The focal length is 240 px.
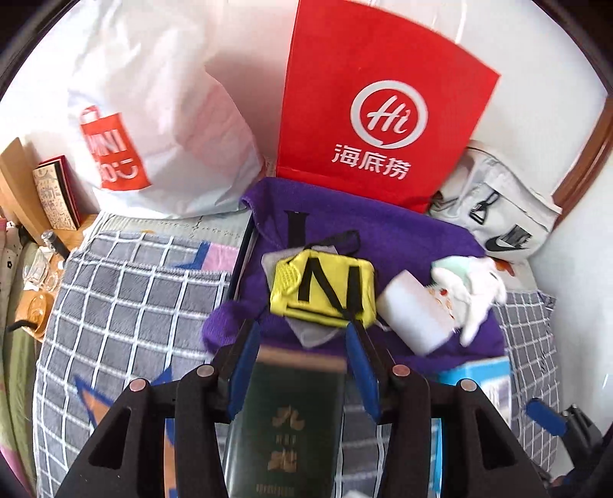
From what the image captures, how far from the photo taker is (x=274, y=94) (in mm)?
272

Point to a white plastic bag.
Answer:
(153,126)

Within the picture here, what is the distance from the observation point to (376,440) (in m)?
0.179

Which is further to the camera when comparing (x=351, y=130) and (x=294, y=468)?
(x=351, y=130)

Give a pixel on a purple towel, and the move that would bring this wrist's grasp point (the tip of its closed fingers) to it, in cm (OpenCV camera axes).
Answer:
[402,238], offset (14.3, -7.5, 18.4)

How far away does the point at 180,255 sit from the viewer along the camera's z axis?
246 mm

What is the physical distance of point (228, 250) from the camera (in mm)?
263

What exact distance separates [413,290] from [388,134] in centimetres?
17.1

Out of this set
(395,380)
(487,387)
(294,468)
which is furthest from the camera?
(487,387)

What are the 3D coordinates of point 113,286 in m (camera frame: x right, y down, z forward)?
(-0.219, 0.024, 0.208)

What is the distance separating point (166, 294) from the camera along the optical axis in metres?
0.221

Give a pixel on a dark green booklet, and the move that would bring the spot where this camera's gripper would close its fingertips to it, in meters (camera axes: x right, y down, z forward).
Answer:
(287,425), offset (-0.010, 0.071, -0.001)

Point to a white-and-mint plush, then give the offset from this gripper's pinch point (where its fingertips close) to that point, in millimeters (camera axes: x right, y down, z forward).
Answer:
[473,287], offset (214, -8, 108)

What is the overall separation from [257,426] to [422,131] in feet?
1.039

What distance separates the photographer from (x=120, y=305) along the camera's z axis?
0.201m

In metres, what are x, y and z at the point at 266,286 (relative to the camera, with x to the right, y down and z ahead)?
(-0.037, 0.020, 0.233)

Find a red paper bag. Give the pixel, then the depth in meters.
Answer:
(383, 115), 0.201 meters

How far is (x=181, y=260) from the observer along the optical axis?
0.243 metres

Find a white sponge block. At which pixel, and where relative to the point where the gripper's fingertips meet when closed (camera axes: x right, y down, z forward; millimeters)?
[416,316], offset (109, 14, 75)

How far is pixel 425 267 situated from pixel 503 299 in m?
0.125

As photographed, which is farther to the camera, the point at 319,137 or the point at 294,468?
the point at 319,137

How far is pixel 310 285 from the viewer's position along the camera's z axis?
23.0 cm

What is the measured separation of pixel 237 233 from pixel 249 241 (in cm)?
4.1
